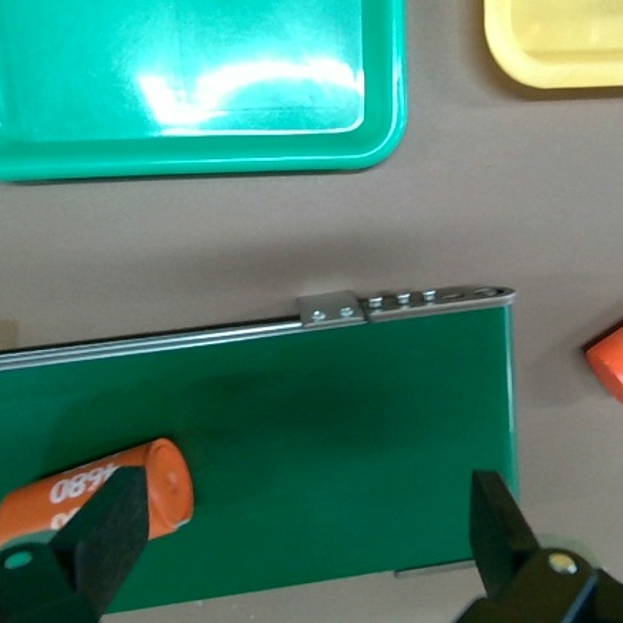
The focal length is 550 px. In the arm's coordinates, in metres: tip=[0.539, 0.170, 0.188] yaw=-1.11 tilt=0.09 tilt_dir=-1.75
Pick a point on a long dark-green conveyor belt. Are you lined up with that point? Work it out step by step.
Long dark-green conveyor belt: pixel (320, 394)
Spot straight below the gripper: (310, 359)
Gap right in the image ≈ 0.005 m
Gap up in the image ≈ -0.020 m
Image right, in the arm's axes = (cos(yaw), sin(yaw)) = (cos(-1.11), sin(-1.11)) = (0.445, -0.896)
Image up, in the arm's axes = (-sin(yaw), cos(yaw)) = (0.896, 0.445)
Move = gap right × image right + gap up × image up = 0.005 × (0.445, -0.896) + (-0.020) × (0.896, 0.445) = (-0.016, -0.013) m
New position = tip + move = (0.539, 0.170) + (-0.016, -0.013) = (0.523, 0.157) m
Distance to move = √((-0.016)² + (-0.013)²) = 0.021 m
Lined up (within 0.02 m)? 0.021 ≥ 0.02, so no
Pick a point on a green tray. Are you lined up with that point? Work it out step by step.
Green tray: pixel (161, 24)
Spot straight below the gripper: (310, 359)
Gap right in the image ≈ -0.080 m
Gap up in the image ≈ 0.181 m
Image right, in the arm's axes = (cos(yaw), sin(yaw)) = (cos(-1.11), sin(-1.11)) = (0.445, -0.896)
Image up, in the arm's axes = (-sin(yaw), cos(yaw)) = (0.896, 0.445)
Move = gap right × image right + gap up × image up = -0.080 × (0.445, -0.896) + 0.181 × (0.896, 0.445) = (0.127, 0.152) m
New position = tip + move = (0.539, 0.170) + (0.127, 0.152) = (0.666, 0.322) m
Distance to move = √(0.127² + 0.152²) = 0.198 m
Lined up (within 0.02 m)? 0.198 ≥ 0.02, so no
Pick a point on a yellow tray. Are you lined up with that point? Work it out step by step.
Yellow tray: pixel (562, 60)
Spot straight below the gripper: (310, 359)
Gap right in the image ≈ 0.149 m
Gap up in the image ≈ 0.159 m
Image right, in the arm's axes = (cos(yaw), sin(yaw)) = (cos(-1.11), sin(-1.11)) = (0.445, -0.896)
Image up, in the arm's axes = (-sin(yaw), cos(yaw)) = (0.896, 0.445)
Move = gap right × image right + gap up × image up = 0.149 × (0.445, -0.896) + 0.159 × (0.896, 0.445) = (0.209, -0.063) m
New position = tip + move = (0.539, 0.170) + (0.209, -0.063) = (0.748, 0.107) m
Distance to move = √(0.209² + (-0.063)²) = 0.218 m
Lined up (within 0.02 m)? 0.218 ≥ 0.02, so no
